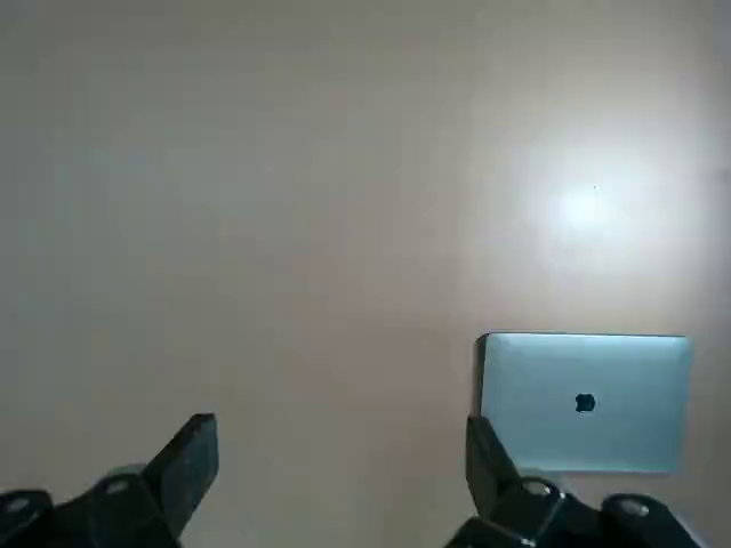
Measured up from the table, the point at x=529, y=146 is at 0 inches.
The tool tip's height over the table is 19 inches.
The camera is 25 inches above the table.
